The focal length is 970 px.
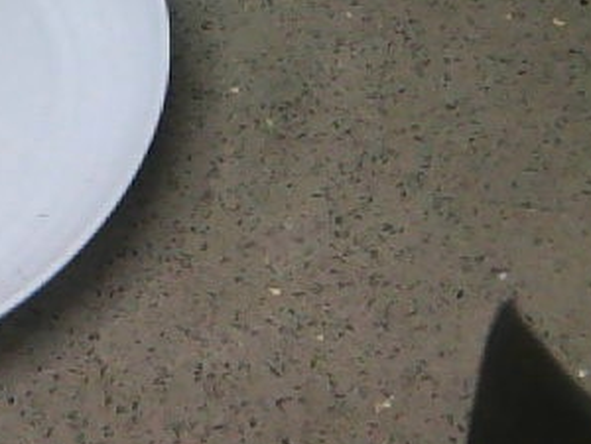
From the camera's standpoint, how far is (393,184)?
1.027 feet

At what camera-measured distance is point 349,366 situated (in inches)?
11.06

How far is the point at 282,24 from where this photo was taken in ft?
1.11

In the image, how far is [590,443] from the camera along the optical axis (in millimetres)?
94

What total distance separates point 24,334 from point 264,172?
9.1cm

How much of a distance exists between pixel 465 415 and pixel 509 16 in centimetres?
14.9

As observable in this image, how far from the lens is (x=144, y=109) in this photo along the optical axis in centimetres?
28.2

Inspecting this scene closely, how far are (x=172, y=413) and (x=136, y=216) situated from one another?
0.206ft

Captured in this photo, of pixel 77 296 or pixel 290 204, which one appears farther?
pixel 290 204

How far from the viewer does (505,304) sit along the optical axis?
29.7 centimetres

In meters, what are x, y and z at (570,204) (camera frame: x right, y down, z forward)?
(0.085, -0.006, 0.318)

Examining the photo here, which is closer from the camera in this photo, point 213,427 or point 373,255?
point 213,427

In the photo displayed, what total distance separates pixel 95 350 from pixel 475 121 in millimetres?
146

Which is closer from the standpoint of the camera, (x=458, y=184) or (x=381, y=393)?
(x=381, y=393)

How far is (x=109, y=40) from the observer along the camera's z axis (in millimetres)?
308

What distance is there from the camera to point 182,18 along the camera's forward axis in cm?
33.5

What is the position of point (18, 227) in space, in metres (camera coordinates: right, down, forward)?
(-0.081, 0.002, 0.279)

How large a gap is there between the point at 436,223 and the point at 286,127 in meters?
0.06

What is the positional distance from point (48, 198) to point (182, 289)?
4.9 centimetres

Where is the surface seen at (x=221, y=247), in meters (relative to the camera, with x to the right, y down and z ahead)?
(-0.022, 0.008, 0.294)

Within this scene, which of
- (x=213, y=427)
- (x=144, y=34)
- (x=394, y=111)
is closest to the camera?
(x=213, y=427)

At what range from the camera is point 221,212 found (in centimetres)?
30.0

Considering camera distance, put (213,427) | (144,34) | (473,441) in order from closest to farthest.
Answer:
1. (473,441)
2. (213,427)
3. (144,34)
